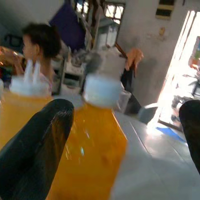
Let me know how far beyond the spot at [186, 128] the spot at [148, 138] sits along the viewing direction. (in cm)

Around 42.9 cm.

Identify whichever of the spot at [23, 89] and the spot at [188, 140] lies farther from the camera.

The spot at [23, 89].

Is the spot at [149, 164] or the spot at [45, 114] the nearer one?

The spot at [45, 114].

So is the spot at [141, 159] further from the camera than 70 cm, would you say? Reply YES or NO.

NO.

